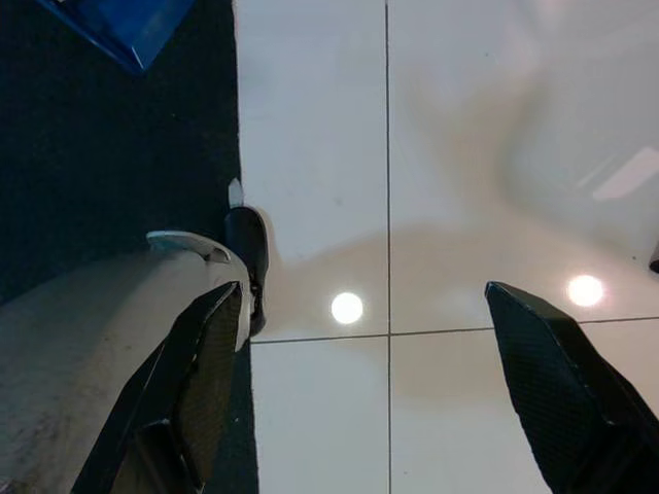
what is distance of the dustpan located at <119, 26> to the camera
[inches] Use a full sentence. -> Measured from the camera, the dustpan located at <119, 26> is 22.5in away.
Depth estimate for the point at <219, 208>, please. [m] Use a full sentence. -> The point at <219, 208> sits 0.631m from the camera.
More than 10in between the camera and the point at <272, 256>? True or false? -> true
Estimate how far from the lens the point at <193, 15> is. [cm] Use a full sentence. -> The camera sees the point at <193, 15> at a depth of 60.0cm.
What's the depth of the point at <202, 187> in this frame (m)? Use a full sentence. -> The estimated depth of the point at <202, 187> from the camera is 0.632m.
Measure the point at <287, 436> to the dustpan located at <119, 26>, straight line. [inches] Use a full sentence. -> In the real scene, the point at <287, 436> and the dustpan located at <119, 26> are separated by 26.5in, point to point.
